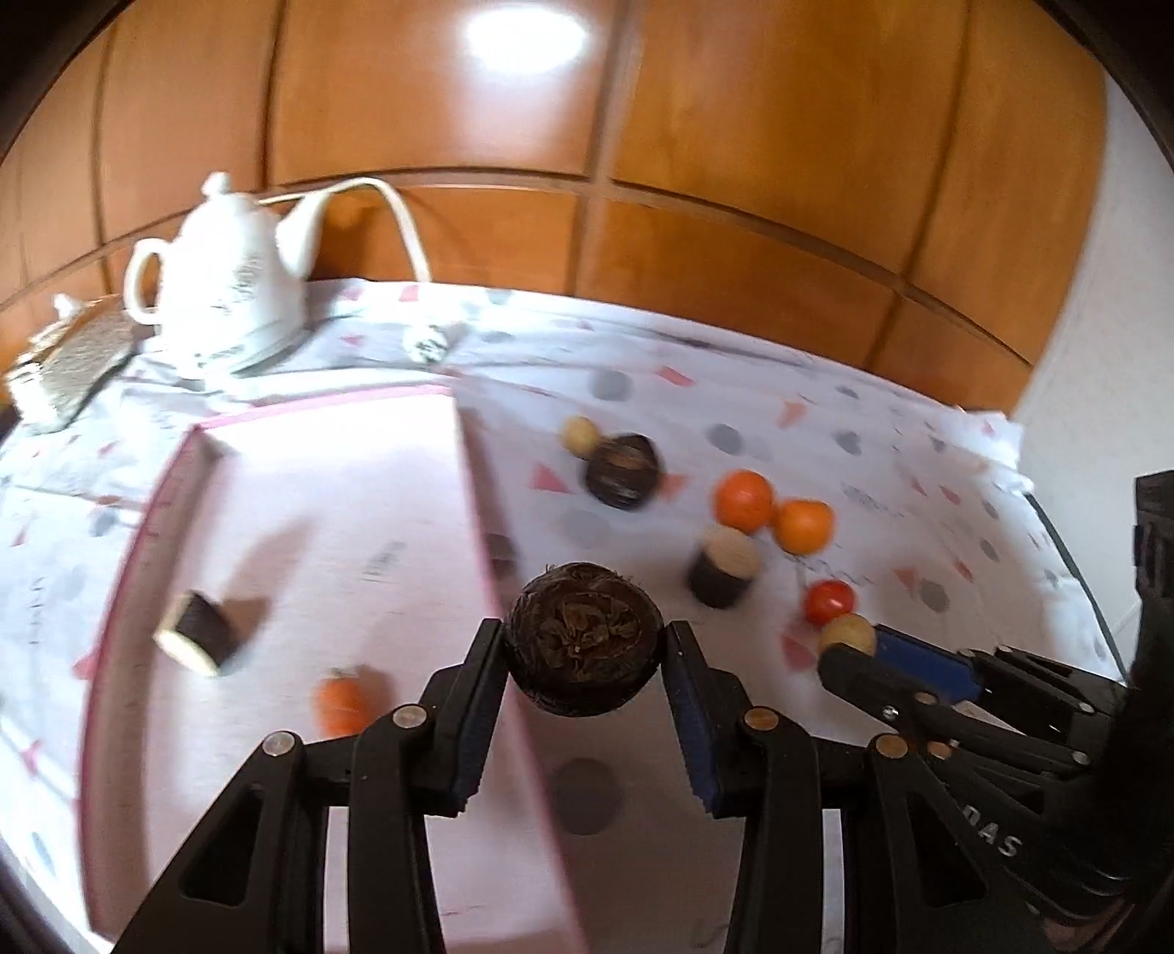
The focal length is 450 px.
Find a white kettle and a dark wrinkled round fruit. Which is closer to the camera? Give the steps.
White kettle: pixel (234, 269), depth ≈ 24.8 cm
Dark wrinkled round fruit: pixel (585, 647), depth ≈ 10.8 cm
Comparison: 10.8 < 24.8
Closer to the camera: dark wrinkled round fruit
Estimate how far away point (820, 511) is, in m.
0.249
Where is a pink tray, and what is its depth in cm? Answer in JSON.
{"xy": [323, 518], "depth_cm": 21.3}
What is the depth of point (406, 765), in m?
0.062
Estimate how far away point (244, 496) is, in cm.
21.4
